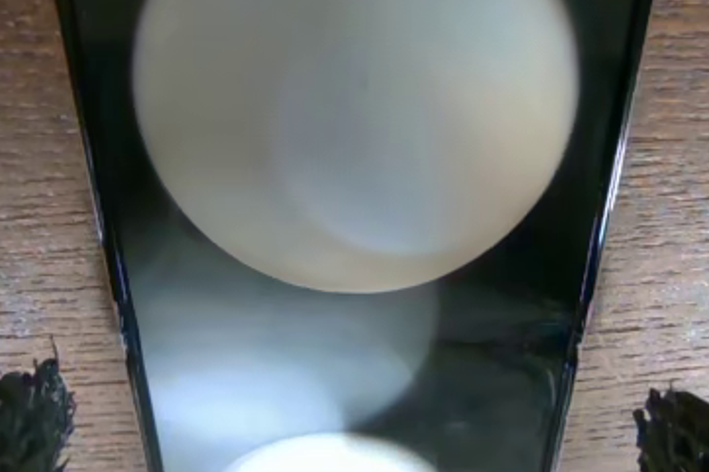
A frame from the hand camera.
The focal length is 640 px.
### Tell me the sideways distance I'd have to cover to line up with the phone located at (x=355, y=412). (Unit: cm)
left 0.1 cm

### How far does the TCP still need to travel forward to reach the level of the phone located at (x=355, y=412) (cm)?
1.0 cm

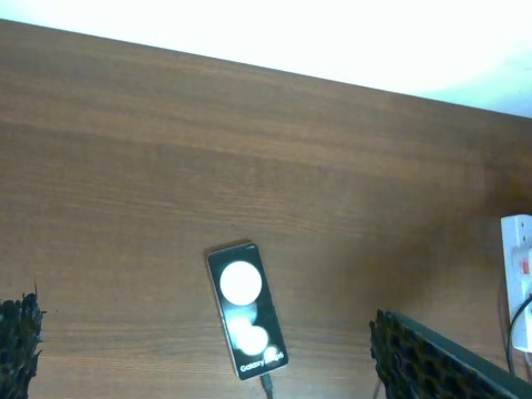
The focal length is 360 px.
### Tell me the sideways distance I'd have to cover to line up with the phone located at (x=243, y=295). (Unit: cm)
right 3.9 cm

### How far does the TCP still need to travel forward to reach the level of the phone located at (x=243, y=295) (cm)?
29.9 cm

